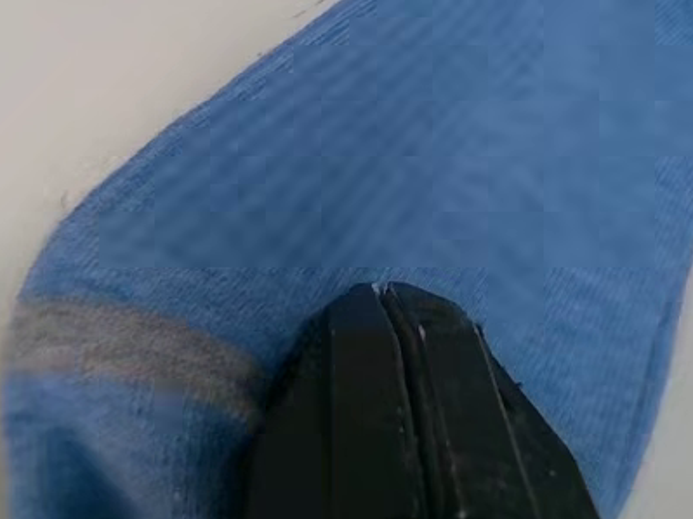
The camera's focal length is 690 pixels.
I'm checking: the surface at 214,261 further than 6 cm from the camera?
Yes
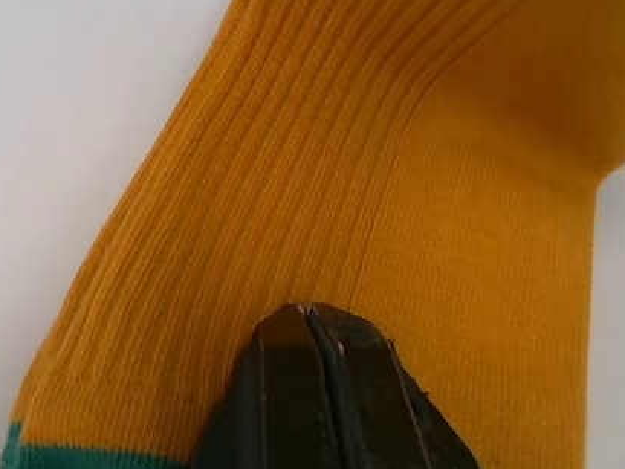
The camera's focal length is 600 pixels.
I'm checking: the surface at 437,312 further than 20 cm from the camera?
No
